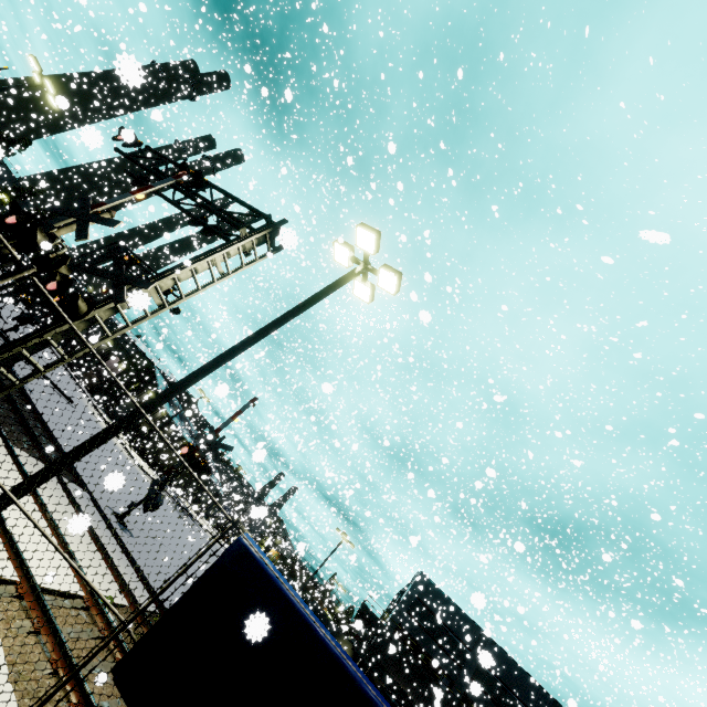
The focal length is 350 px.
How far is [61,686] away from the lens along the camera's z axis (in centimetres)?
399

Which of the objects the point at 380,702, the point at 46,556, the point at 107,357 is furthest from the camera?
the point at 107,357

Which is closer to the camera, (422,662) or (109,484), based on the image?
(109,484)

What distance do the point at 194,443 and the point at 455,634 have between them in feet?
147

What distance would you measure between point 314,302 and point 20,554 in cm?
755

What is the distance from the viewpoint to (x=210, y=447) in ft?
54.2

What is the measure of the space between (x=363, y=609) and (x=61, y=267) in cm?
4365

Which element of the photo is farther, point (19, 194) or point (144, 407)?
point (19, 194)

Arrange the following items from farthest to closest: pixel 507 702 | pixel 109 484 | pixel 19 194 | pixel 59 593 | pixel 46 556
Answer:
pixel 19 194
pixel 507 702
pixel 46 556
pixel 59 593
pixel 109 484

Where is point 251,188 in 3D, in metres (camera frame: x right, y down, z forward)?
(-1.81, -2.92, 6.25)

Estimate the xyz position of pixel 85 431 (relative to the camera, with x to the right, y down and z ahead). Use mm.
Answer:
(-18661, 5425, 24625)

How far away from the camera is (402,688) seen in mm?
33812

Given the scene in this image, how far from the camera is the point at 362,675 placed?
420 centimetres

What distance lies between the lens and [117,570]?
984cm

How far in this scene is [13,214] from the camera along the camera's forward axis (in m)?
7.80

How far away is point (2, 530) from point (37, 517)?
203 cm

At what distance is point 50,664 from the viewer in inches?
208

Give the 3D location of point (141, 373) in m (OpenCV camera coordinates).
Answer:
(-27.45, 2.65, 45.88)

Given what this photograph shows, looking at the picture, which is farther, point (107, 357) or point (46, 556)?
point (107, 357)

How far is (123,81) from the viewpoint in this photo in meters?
1.90

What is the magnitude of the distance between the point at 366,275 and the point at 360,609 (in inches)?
1622

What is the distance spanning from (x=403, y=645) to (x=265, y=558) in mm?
42801

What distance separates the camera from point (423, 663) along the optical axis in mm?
36094
